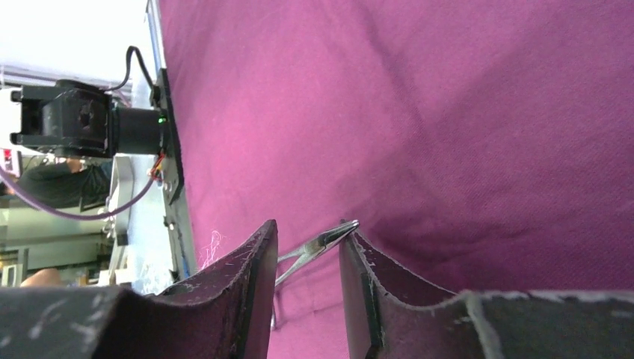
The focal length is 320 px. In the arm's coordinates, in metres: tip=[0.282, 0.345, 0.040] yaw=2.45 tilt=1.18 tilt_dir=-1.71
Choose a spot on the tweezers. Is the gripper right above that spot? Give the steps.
Tweezers: at (344, 228)
Going straight down, the gripper lands at: (344, 223)
Gap right in the image ≈ 0.024 m
Gap up in the image ≈ 0.001 m
Image right, in the arm's axes = (cos(yaw), sin(yaw)) = (cos(2.45), sin(2.45)) = (-0.770, 0.638)
Image up, in the arm's axes = (-sin(yaw), cos(yaw)) = (-0.638, -0.770)
Move = gap right × image right + gap up × image up = 0.024 × (-0.770, 0.638) + 0.001 × (-0.638, -0.770) = (-0.019, 0.015) m
New position = tip + move = (0.282, 0.345) + (-0.019, 0.015) = (0.263, 0.360) m
Distance to move = √((-0.019)² + 0.015²) = 0.024 m
Lined up (within 0.02 m)? 0.024 ≥ 0.02, so no
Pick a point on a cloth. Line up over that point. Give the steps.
Cloth: at (421, 117)
Going straight down, the gripper lands at: (344, 223)
Gap right in the image ≈ 0.047 m
Gap up in the image ≈ 0.045 m
Image right, in the arm's axes = (cos(yaw), sin(yaw)) = (cos(2.45), sin(2.45)) = (-0.770, 0.638)
Image up, in the arm's axes = (-sin(yaw), cos(yaw)) = (-0.638, -0.770)
Move = gap right × image right + gap up × image up = 0.047 × (-0.770, 0.638) + 0.045 × (-0.638, -0.770) = (-0.065, -0.005) m
New position = tip + move = (0.282, 0.345) + (-0.065, -0.005) = (0.217, 0.340) m
Distance to move = √((-0.065)² + (-0.005)²) = 0.065 m
Already lined up (within 0.02 m)? 0.065 ≥ 0.02, so no
